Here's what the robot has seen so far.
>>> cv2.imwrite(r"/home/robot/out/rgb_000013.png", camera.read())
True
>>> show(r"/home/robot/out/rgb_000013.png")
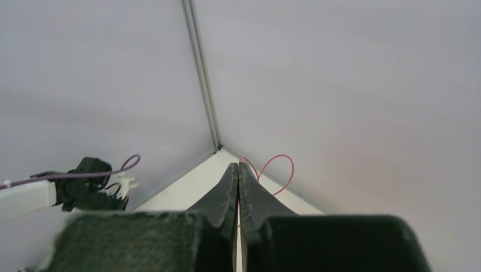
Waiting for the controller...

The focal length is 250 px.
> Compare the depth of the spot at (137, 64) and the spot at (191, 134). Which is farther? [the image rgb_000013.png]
spot at (191, 134)
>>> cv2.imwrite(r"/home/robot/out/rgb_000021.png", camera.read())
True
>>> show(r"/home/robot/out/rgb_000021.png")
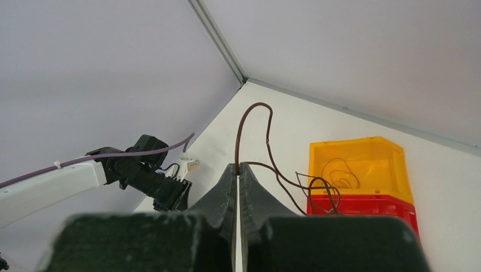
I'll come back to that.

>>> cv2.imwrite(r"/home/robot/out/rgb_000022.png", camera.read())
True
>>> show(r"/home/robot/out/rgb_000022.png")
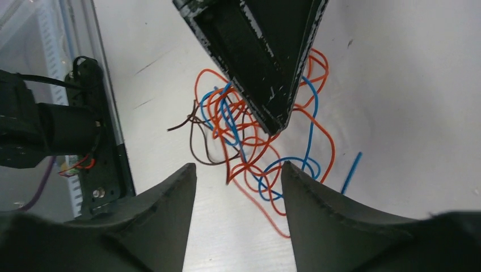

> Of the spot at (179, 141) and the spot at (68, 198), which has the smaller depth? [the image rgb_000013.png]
spot at (68, 198)
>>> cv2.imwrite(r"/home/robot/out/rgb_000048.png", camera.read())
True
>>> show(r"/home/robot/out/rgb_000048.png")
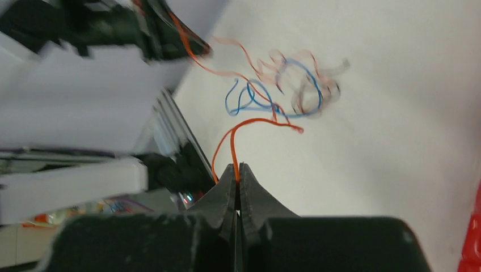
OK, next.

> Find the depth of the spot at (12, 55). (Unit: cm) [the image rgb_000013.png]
51.1
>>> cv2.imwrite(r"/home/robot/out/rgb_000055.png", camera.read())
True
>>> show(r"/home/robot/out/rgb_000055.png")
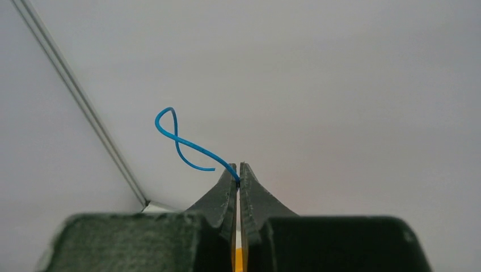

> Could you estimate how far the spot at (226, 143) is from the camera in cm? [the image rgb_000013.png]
102.7
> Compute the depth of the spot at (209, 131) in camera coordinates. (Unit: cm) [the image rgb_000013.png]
101.4
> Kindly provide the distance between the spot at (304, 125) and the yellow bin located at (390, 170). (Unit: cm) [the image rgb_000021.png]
24.1
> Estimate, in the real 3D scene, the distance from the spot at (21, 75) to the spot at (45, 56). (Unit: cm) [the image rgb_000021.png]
6.3
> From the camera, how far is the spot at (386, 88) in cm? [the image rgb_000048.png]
33.1
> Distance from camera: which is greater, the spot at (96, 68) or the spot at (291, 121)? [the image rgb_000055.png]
spot at (96, 68)
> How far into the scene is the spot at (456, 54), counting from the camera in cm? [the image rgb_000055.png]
32.1
